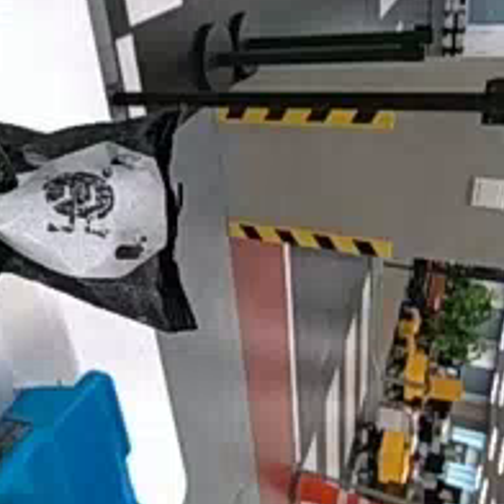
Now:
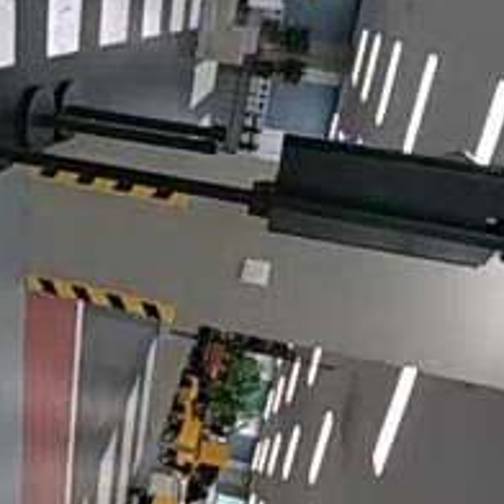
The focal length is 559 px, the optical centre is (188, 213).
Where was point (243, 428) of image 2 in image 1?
[475, 359]
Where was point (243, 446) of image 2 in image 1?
[476, 378]
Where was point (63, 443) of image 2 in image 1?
[285, 381]
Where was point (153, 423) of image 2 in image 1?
[375, 359]
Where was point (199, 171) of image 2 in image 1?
[407, 82]
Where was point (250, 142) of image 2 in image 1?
[453, 45]
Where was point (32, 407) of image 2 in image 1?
[250, 351]
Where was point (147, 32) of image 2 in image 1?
out of view
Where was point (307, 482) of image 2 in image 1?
out of view
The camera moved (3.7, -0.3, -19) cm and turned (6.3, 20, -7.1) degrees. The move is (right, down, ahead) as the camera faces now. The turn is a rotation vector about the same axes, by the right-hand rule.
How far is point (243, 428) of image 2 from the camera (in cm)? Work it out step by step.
In image 1: (475, 359)
Lens distortion: small
Without the rotation = (475, 359) rotated by (-6.3, -20, 7.1) degrees = (243, 430)
Parallax in y = 430 - 428 = 2 px, too small to triangulate
Depth ≈ 1164.7 cm
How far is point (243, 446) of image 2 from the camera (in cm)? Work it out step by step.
In image 1: (476, 378)
Lens distortion: small
Without the rotation = (476, 378) rotated by (-6.3, -20, 7.1) degrees = (242, 448)
Parallax in y = 448 - 446 = 2 px, too small to triangulate
Depth ≈ 1170.3 cm
